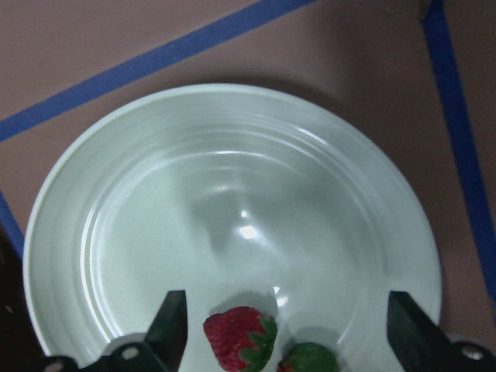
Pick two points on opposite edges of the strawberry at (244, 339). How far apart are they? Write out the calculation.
Actual span ≈ 3.3 cm
Edges: (208, 339), (274, 339)
Span in pixels = 274 − 208 = 66 px
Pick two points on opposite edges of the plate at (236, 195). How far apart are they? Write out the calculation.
Actual span ≈ 17.9 cm
Edges: (28, 228), (428, 227)
Span in pixels = √((428 − 28)² + (228 − 227)²) = 400 px
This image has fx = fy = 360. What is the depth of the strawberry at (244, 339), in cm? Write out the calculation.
Depth = focal length × actual span / span in pixels = 360 × 3.3 / 66 = 18.0 cm
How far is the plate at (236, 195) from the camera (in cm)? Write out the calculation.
Depth = focal length × actual span / span in pixels = 360 × 17.9 / 400 = 16.1 cm
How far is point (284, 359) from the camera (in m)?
0.189
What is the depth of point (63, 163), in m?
0.160
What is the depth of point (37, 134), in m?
0.186
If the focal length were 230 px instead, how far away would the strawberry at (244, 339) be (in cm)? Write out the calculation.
Depth = focal length × actual span / span in pixels = 230 × 3.3 / 66 = 11.5 cm
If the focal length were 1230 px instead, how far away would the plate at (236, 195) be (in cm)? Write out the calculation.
Depth = focal length × actual span / span in pixels = 1230 × 17.9 / 400 = 55.0 cm
